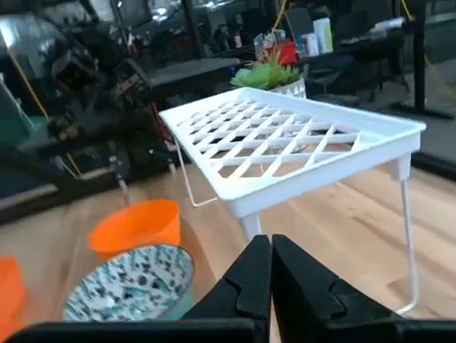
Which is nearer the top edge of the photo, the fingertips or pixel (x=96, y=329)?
The fingertips are nearer the top of the photo than pixel (x=96, y=329).
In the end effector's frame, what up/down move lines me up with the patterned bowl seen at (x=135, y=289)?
It's 16.5 centimeters down.
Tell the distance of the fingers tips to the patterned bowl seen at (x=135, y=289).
Distance from the fingertips to the patterned bowl seen at (x=135, y=289): 28.4 centimeters.
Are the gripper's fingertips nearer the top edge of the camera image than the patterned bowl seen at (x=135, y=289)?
Yes.
